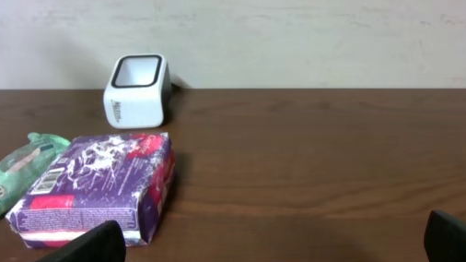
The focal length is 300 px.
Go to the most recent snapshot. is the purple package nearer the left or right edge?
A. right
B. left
B
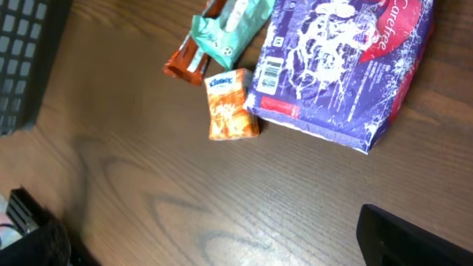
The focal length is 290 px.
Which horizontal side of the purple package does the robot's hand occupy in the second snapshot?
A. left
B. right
A
